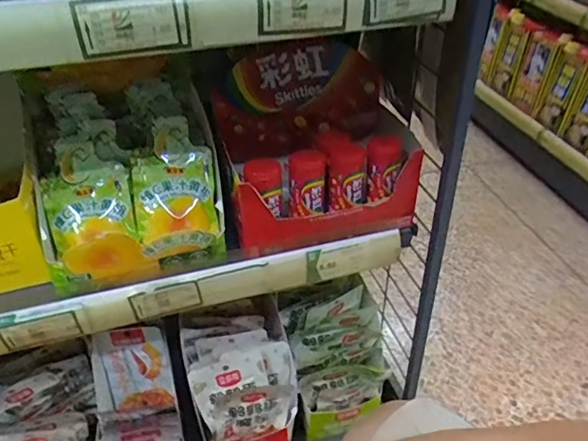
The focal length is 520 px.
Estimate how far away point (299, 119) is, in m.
0.442
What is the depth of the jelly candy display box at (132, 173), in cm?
48.2
